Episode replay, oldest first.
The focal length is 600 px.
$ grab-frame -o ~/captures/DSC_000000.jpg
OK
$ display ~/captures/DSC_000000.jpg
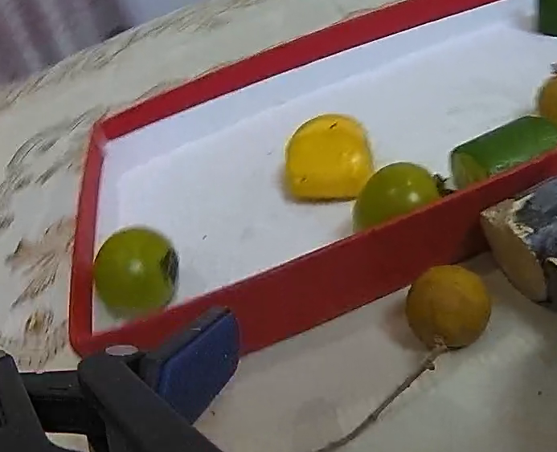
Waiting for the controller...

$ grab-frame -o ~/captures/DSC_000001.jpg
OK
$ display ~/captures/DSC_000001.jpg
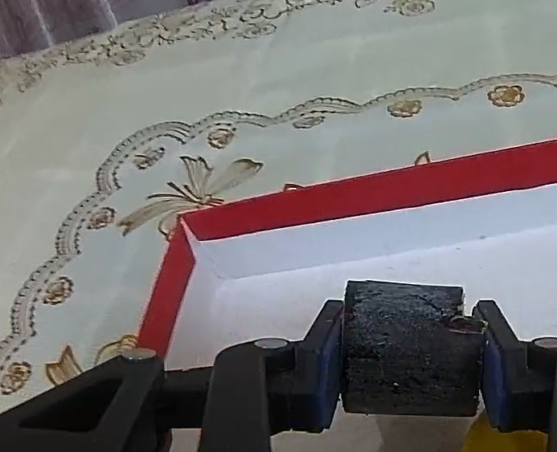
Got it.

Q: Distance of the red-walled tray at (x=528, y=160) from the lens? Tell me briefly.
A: It's roughly 20 centimetres from the lens.
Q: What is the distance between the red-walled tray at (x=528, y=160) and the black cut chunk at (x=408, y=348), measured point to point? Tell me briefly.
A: About 10 centimetres apart.
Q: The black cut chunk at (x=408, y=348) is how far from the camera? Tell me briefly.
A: The camera is 13 centimetres from the black cut chunk at (x=408, y=348).
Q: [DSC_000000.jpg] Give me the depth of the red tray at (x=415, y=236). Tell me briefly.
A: It's 19 centimetres away.
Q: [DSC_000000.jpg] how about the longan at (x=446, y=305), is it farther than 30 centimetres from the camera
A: no
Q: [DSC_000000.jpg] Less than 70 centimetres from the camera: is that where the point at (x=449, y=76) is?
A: yes
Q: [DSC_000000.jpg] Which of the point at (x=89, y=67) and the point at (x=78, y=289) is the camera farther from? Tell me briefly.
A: The point at (x=89, y=67) is farther.
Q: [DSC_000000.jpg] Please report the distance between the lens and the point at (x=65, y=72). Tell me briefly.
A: Roughly 61 centimetres.
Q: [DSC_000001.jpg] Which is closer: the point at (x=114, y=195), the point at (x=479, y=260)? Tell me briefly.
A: The point at (x=479, y=260) is in front.
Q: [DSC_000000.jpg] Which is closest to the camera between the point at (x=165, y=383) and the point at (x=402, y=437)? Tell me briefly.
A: That would be the point at (x=165, y=383).
